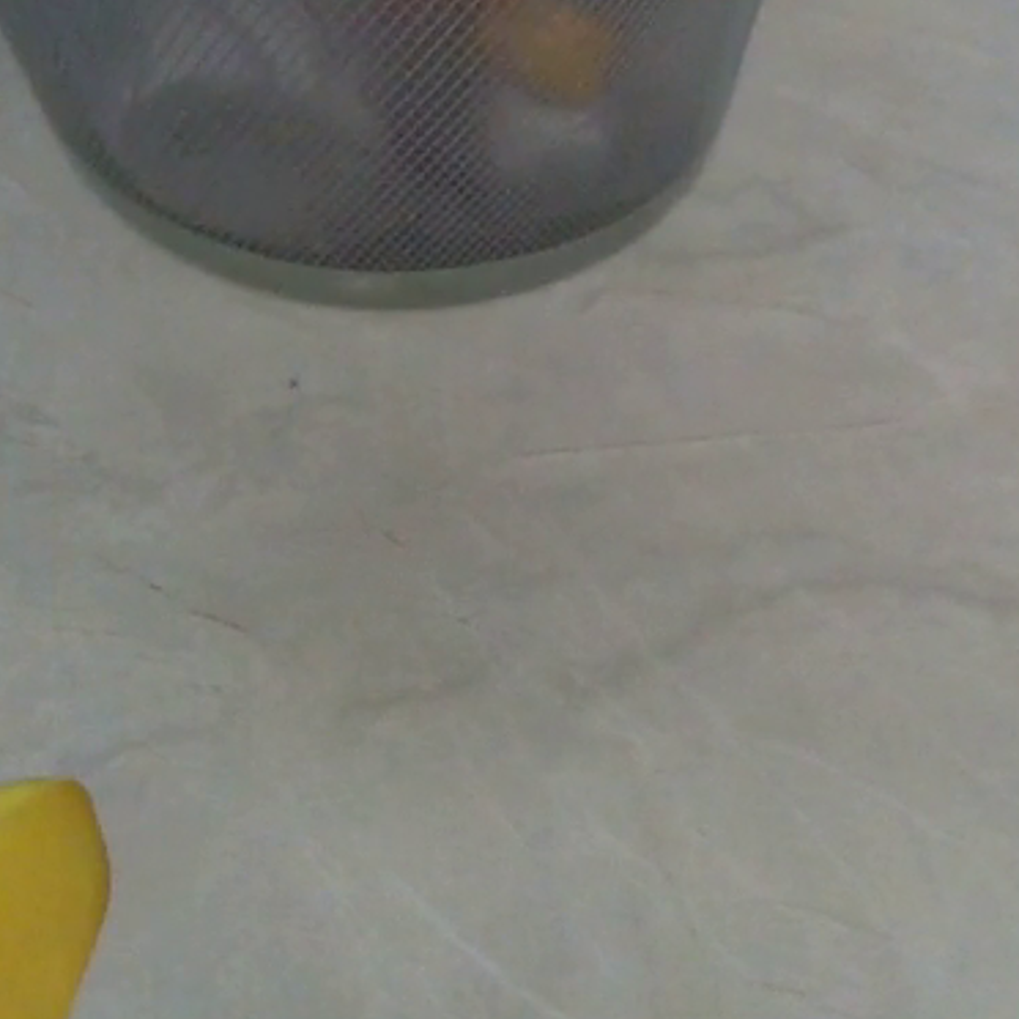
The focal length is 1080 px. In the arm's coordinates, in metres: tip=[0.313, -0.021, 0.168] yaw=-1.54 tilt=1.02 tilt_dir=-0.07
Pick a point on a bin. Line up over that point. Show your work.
Bin: pixel (371, 184)
Spot straight below the gripper: (525, 989)
Gap right in the picture ~ -0.046 m
Gap up in the picture ~ 0.159 m
Picture right, in the arm's axes = (cos(yaw), sin(yaw)) = (cos(-1.54), sin(-1.54)) = (0.031, -1.000)
Picture up, in the arm's axes = (-sin(yaw), cos(yaw)) = (1.000, 0.031)
Move = gap right * picture right + gap up * picture up = -0.046 * (0.031, -1.000) + 0.159 * (1.000, 0.031) = (0.158, 0.051) m
Goal = tip + move = (0.313, -0.021) + (0.158, 0.051) = (0.471, 0.030) m
Length of the move = sqrt(0.158**2 + 0.051**2) = 0.166 m
Already lined up (within 0.02 m)? 0.166 >= 0.02, so no
